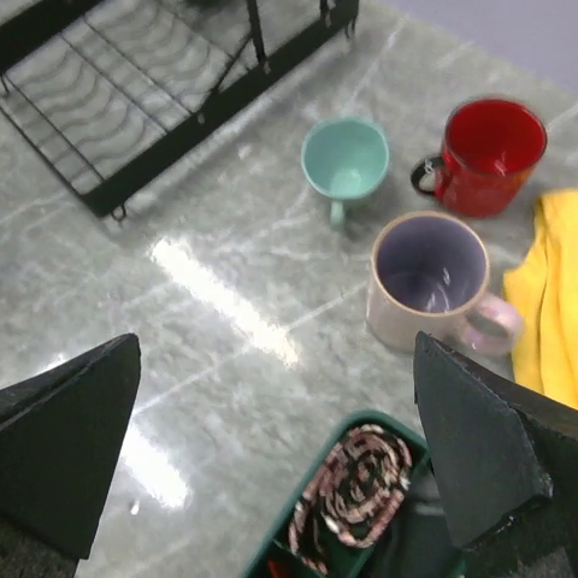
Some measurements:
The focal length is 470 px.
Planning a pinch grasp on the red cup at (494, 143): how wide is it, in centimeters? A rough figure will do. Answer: 8
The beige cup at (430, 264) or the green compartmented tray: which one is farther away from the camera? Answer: beige cup
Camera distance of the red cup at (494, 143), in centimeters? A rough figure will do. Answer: 47
